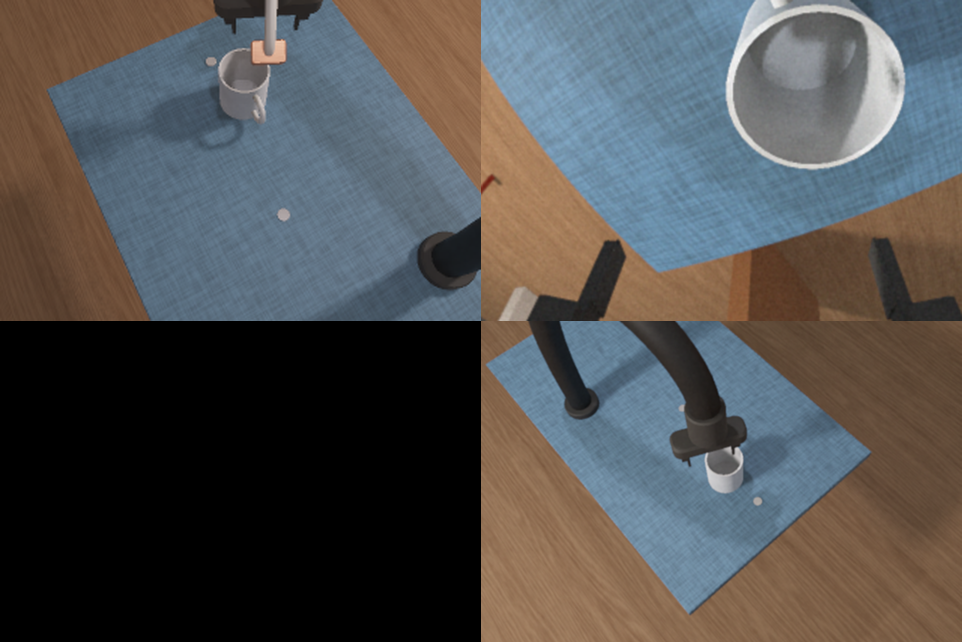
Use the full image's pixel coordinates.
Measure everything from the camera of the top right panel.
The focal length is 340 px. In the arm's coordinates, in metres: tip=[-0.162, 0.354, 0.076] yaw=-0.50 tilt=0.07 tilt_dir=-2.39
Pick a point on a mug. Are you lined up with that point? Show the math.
Mug: at (810, 72)
Spot straight below the gripper: (752, 143)
Gap right in the image ≈ 0.038 m
Gap up in the image ≈ 0.000 m
Image right, in the arm's axes = (cos(yaw), sin(yaw)) = (cos(-0.50), sin(-0.50)) = (0.878, -0.479)
Image up, in the arm's axes = (-sin(yaw), cos(yaw)) = (0.479, 0.878)
Move = gap right × image right + gap up × image up = 0.038 × (0.878, -0.479) + 0.000 × (0.479, 0.878) = (0.033, -0.018) m
New position = tip + move = (-0.162, 0.354) + (0.033, -0.018) = (-0.129, 0.336) m
Length of the move = √(0.033² + (-0.018)²) = 0.038 m
Lined up (within 0.02 m)? 0.038 ≥ 0.02, so no
